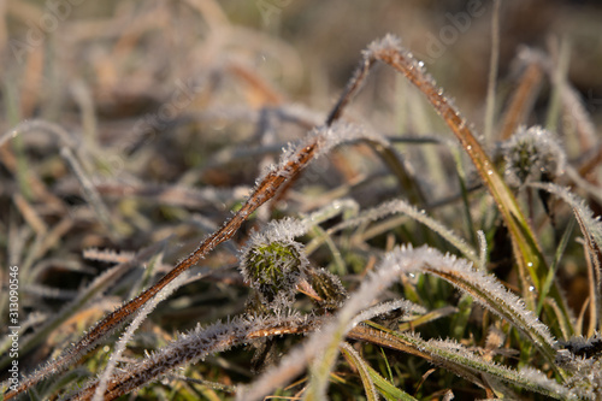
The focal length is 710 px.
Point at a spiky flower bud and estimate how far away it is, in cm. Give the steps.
Position in the image: (273, 270)
Opposite edges: (263, 236), (283, 306)
Size in the image = √((283 - 263)² + (306 - 236)²) = 73 px
True size ≈ 1.4 cm
Depth = focal length × true size / size in the image = 710 × 1.4 / 73 = 13.6 cm
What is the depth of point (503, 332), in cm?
14.9
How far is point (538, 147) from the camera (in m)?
0.155
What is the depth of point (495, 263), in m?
0.162
